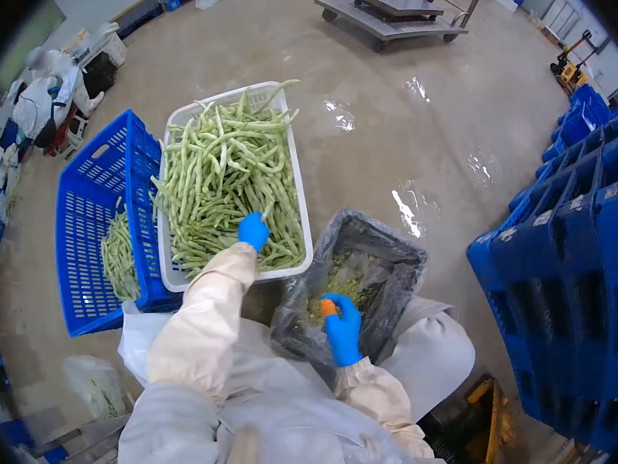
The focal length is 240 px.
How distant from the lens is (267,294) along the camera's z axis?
0.760 meters

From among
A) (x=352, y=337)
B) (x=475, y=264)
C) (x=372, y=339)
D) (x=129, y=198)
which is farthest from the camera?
(x=475, y=264)

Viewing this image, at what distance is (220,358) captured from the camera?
0.260 m

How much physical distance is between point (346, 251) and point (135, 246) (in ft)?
2.031

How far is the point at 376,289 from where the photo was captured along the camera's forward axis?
743mm

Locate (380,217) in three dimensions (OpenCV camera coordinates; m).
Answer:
(0.249, -0.052, 0.801)

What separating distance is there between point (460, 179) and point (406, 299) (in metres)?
0.572

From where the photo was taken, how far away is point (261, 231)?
0.512 metres

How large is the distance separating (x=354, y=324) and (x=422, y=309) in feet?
0.684

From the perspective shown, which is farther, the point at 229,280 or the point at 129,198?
the point at 129,198

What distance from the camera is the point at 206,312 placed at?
0.305 m

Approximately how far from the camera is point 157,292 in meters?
0.464

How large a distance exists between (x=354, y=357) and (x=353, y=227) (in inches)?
15.34

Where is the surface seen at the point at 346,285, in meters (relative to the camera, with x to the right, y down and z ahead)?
(0.118, 0.170, 0.735)

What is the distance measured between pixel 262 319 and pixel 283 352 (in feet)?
0.666

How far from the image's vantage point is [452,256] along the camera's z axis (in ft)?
2.498

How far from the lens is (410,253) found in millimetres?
583

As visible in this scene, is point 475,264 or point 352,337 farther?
point 475,264

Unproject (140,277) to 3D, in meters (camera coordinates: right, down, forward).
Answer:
(-0.377, 0.095, 0.426)

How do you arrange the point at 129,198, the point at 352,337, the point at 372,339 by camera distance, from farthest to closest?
1. the point at 372,339
2. the point at 129,198
3. the point at 352,337

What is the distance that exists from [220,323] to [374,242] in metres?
0.472

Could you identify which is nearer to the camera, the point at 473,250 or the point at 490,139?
the point at 473,250

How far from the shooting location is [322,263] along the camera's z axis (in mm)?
592
